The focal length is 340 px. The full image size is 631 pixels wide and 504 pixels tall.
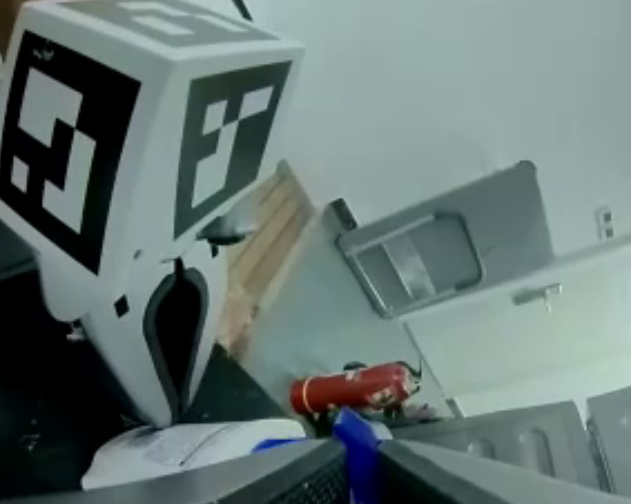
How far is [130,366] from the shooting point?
0.140 m

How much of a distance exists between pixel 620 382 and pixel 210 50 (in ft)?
11.165

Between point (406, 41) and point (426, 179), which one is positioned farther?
point (426, 179)

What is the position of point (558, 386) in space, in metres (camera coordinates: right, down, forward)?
(1.974, 1.101, 2.199)

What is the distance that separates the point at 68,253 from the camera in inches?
3.35

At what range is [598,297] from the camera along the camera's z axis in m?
1.747

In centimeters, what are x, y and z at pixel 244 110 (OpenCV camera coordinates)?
(-2.2, -4.2, 9.8)

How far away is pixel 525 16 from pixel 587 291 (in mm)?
1672

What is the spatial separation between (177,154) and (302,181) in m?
1.874

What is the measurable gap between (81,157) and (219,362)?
237 millimetres

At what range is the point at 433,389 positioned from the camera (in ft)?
8.019

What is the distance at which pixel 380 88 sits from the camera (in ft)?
5.056

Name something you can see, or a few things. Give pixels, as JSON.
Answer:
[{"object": "blue pump", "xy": [360, 464]}]

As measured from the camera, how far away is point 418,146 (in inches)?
64.61

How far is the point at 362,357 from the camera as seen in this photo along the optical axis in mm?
1701

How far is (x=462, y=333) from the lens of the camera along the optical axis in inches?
86.00

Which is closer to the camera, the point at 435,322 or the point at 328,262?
the point at 328,262

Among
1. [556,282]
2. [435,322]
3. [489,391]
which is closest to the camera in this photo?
[556,282]
